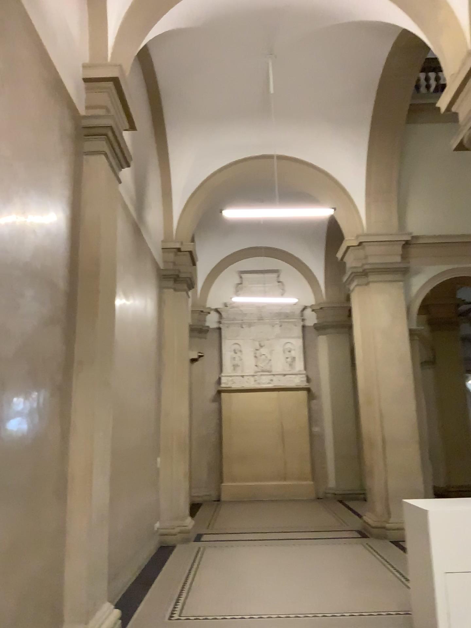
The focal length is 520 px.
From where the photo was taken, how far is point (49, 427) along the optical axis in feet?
11.4

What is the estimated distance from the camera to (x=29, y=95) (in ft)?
10.8

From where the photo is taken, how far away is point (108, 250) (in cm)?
437

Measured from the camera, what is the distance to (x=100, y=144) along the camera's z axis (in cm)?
454

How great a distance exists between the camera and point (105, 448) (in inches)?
160

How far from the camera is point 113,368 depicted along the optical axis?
438 centimetres

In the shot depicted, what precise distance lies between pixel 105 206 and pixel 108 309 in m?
0.89

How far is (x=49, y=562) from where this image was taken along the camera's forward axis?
343 cm

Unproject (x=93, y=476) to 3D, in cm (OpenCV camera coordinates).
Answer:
(-108, 124, 396)

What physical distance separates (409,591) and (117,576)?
2.45 metres

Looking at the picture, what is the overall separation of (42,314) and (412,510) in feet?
10.2

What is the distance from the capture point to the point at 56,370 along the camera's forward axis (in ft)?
12.0

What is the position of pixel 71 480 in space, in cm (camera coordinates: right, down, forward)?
(-119, 122, 379)

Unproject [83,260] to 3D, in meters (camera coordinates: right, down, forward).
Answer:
(-1.22, -0.42, 4.18)

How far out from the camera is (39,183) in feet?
11.2
